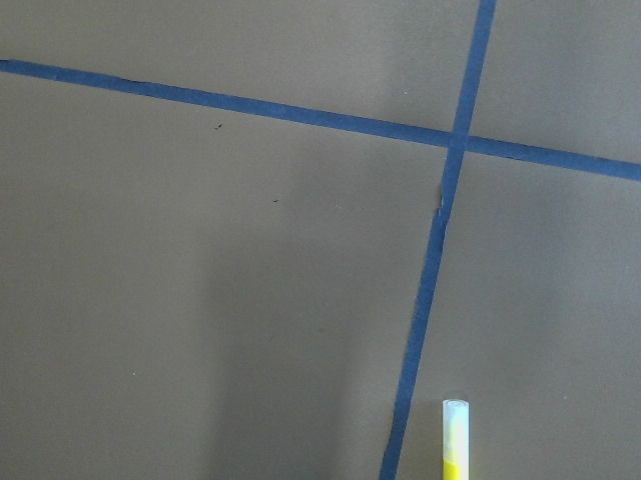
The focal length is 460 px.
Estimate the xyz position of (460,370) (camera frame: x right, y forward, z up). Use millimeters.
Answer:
(90, 299, -86)

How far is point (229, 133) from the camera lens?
0.320 meters

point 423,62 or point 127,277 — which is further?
point 127,277

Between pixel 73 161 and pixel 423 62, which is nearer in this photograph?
pixel 423 62

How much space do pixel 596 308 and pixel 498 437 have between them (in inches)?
4.04

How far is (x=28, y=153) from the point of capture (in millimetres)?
339

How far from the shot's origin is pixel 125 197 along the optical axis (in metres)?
0.329

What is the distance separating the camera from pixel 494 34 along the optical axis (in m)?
0.298

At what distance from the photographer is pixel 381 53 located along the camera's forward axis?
1.009ft

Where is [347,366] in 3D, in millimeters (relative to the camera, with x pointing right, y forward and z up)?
(17, 309, -86)

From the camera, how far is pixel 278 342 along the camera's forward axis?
1.032 feet

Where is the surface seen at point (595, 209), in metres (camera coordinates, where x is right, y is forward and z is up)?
(0.172, 0.290, 0.018)

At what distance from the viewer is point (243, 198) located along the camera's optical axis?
0.318 meters

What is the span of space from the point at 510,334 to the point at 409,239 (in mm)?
88

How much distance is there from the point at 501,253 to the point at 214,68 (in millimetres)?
230

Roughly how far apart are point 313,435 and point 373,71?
0.811ft

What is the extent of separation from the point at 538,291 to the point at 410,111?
14.2 cm

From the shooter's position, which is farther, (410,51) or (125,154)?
(125,154)

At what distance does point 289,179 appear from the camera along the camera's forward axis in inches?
12.38

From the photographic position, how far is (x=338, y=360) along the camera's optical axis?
0.309 m

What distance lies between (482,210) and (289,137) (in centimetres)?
13.6
